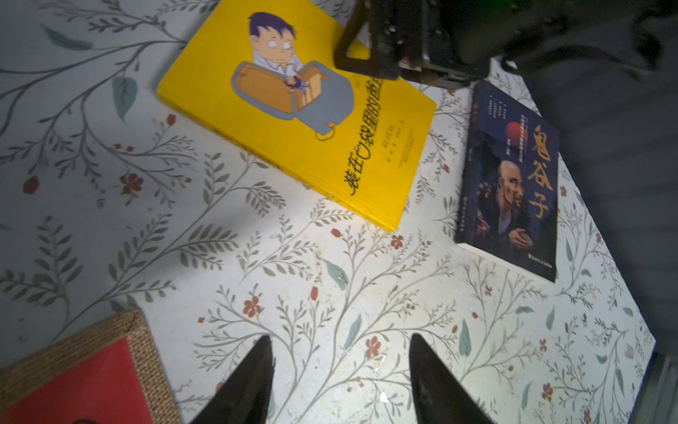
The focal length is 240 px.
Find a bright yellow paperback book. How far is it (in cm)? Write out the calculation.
Pixel: (335, 125)
Opposite edges: (199, 30), (419, 158)
Apparent span = √((419 - 199)² + (158 - 30)²) = 255 px
True span ≈ 21.3 cm
Distance = focal length × true span / apparent span = 240 × 21.3 / 255 = 20.0 cm
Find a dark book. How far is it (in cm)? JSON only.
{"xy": [507, 221], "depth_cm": 27.3}
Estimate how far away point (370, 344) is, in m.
0.204
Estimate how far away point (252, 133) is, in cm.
18.6
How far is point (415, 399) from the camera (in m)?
0.086
